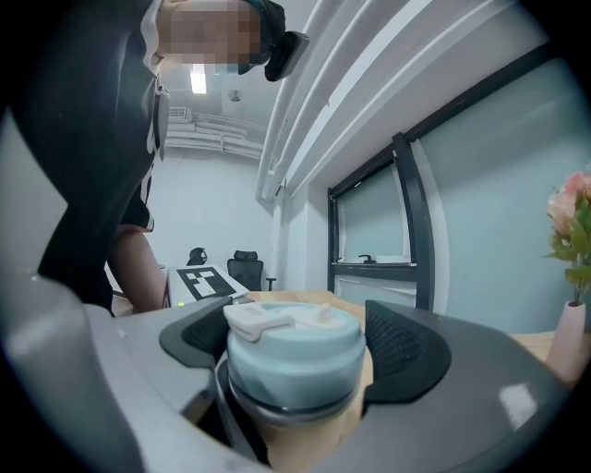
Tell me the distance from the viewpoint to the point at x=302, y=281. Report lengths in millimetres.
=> It's about 1345 mm away.
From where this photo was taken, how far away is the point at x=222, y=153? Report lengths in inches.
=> 86.2 in from the camera.
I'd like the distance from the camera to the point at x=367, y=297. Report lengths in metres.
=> I'd estimate 0.998 m.
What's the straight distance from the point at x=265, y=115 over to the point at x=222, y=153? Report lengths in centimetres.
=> Roughly 104.3 cm.
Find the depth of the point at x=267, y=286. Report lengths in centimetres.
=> Somewhere near 209.8 cm.
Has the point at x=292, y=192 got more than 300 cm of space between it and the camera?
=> no
